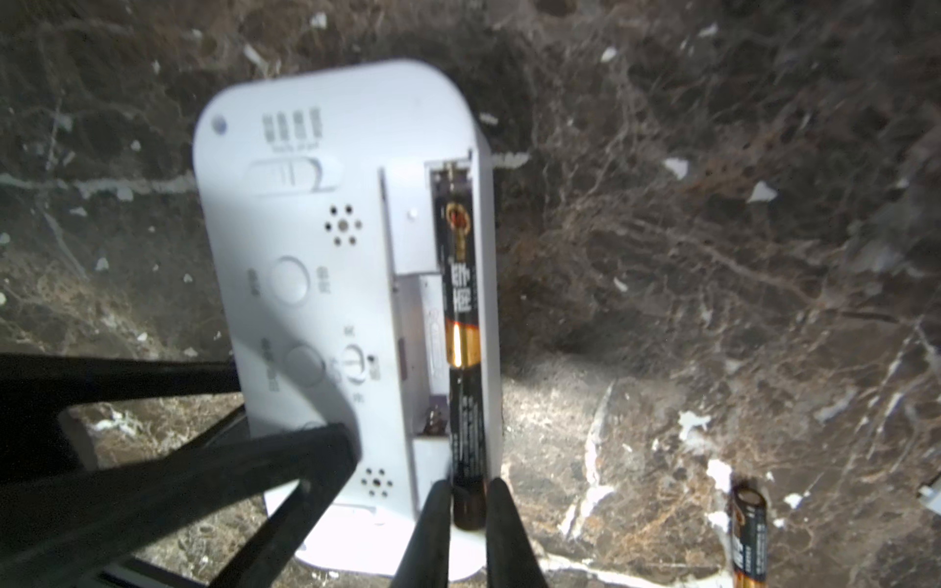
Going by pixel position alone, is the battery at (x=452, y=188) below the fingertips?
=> no
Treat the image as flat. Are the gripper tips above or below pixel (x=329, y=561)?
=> above
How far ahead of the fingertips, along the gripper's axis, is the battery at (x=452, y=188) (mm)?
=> 20 mm
